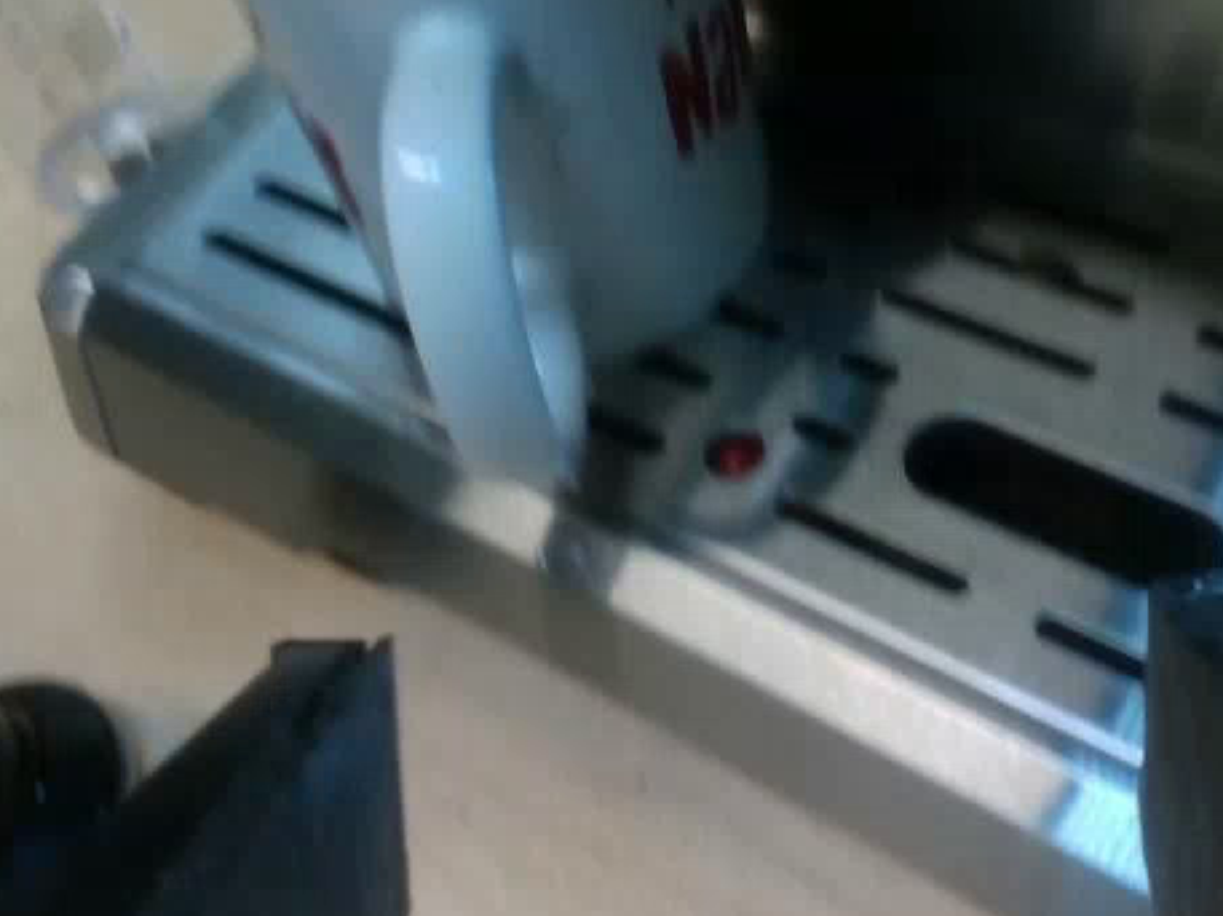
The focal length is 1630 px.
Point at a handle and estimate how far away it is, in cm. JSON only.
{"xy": [466, 156], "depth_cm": 22.2}
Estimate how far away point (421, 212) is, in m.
0.221
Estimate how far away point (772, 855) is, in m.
0.299
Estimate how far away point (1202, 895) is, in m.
0.106
